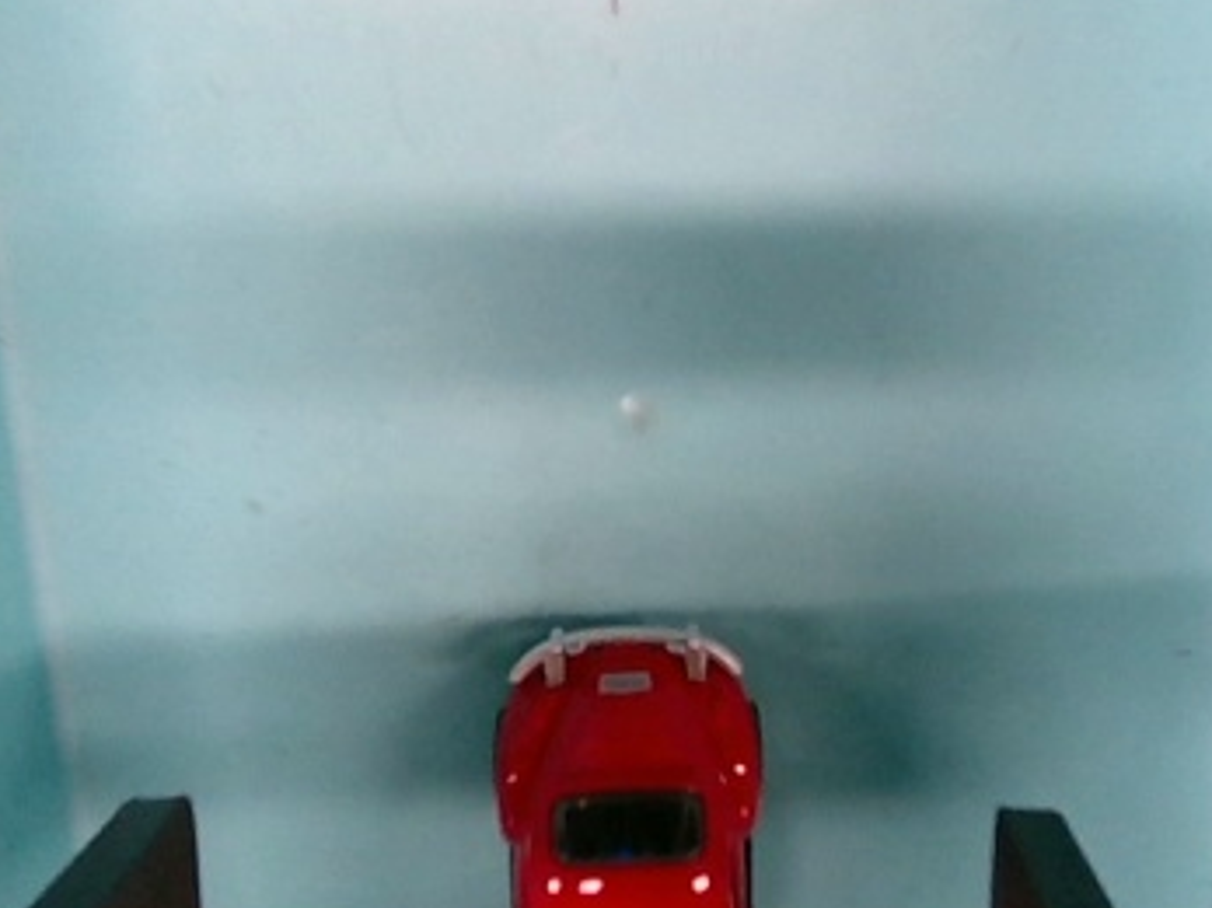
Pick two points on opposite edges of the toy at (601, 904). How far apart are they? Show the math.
Physical size ~ 3.6 cm
Edges: (515, 904), (749, 904)
Size in the image = 749 - 515 = 234 px
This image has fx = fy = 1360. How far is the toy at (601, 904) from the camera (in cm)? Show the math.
Depth = focal length * physical size / size in the image = 1360 * 3.6 / 234 = 20.9 cm
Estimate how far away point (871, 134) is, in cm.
22.9
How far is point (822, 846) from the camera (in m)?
0.257
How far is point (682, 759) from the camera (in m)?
0.213
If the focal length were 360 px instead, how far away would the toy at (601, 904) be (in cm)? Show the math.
Depth = focal length * physical size / size in the image = 360 * 3.6 / 234 = 5.5 cm
